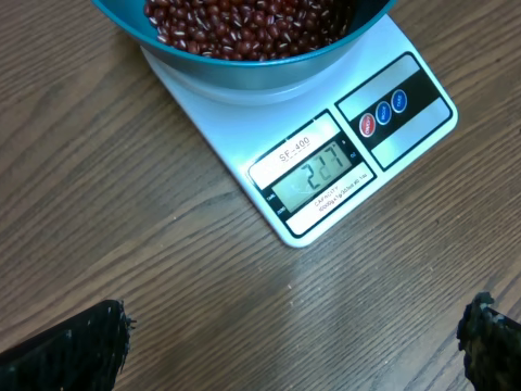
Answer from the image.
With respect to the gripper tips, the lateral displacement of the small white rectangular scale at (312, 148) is 0.008 meters right.
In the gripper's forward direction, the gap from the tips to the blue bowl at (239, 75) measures 0.095 meters.
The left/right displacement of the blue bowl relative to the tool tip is 0.027 meters left.
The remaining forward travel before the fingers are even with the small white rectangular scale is 0.147 meters.
